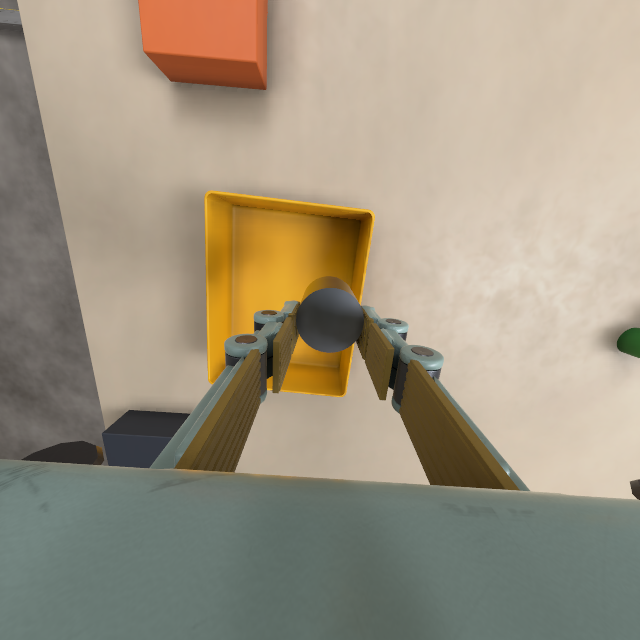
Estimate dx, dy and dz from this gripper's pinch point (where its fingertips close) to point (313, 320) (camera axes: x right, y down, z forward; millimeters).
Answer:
(-12, -8, -8)

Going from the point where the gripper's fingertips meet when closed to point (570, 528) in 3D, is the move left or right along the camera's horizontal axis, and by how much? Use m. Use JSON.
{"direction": "right", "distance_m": 0.019}

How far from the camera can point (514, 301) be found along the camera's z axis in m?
0.458

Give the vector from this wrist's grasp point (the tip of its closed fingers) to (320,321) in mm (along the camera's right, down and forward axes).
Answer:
(-7, -7, -8)

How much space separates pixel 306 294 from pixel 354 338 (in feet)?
0.169

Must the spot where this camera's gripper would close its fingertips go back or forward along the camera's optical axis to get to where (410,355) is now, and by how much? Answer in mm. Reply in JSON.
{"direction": "back", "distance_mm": 77}

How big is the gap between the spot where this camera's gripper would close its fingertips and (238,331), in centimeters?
31.6

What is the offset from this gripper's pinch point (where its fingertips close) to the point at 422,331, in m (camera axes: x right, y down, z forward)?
(0.187, 0.014, 0.275)

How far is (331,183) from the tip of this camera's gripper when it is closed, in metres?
0.305

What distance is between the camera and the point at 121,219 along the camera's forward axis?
41.9 centimetres

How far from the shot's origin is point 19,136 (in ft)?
3.739

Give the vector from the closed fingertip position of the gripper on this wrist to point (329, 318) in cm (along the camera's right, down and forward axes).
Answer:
(0.0, -0.9, -0.9)

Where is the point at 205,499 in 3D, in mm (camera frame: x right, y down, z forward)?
(-12, 19, 26)

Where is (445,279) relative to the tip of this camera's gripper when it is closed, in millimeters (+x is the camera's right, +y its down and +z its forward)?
(216, -80, 247)

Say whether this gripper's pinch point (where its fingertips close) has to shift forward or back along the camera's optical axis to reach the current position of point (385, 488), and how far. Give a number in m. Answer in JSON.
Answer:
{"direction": "back", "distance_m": 0.170}

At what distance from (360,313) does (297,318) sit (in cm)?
4.8

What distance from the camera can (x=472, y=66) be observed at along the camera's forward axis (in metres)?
0.359

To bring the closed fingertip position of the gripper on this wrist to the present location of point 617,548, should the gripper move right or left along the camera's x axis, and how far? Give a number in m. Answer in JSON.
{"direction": "right", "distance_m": 0.022}

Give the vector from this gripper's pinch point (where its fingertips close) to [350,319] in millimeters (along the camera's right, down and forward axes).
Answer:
(16, -9, -8)

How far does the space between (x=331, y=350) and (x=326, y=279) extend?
6.6 cm
